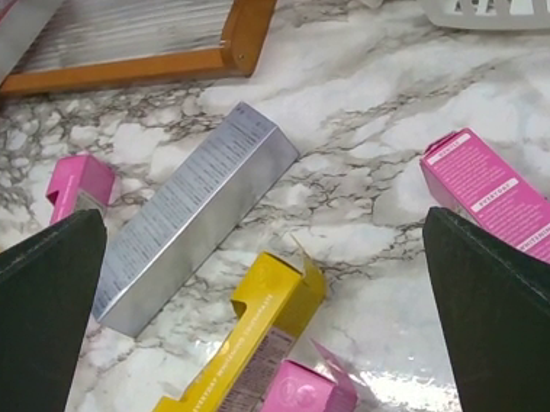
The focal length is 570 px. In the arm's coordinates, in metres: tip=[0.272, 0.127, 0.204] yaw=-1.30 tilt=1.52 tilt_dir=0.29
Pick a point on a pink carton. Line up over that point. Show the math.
Pink carton: at (306, 409)
Spot straight below the gripper: (430, 390)
Error right in the image ≈ -0.052 m
Error up in the image ≈ -0.012 m
Image right, in the arm's axes = (cos(yaw), sin(yaw)) = (cos(-1.30), sin(-1.30)) = (0.267, -0.964)
Image up, in the arm's axes = (-sin(yaw), cos(yaw)) = (0.964, 0.267)
Move = error right × image right + error up × image up = -0.052 × (0.267, -0.964) + (-0.012) × (0.964, 0.267) = (-0.025, 0.047) m
Goal = tip + move = (0.272, 0.127) + (-0.025, 0.047) = (0.247, 0.174) m
Length of the move = √((-0.025)² + 0.047²) = 0.053 m
Lined up before moving (within 0.02 m)? 0.053 ≥ 0.02, so no
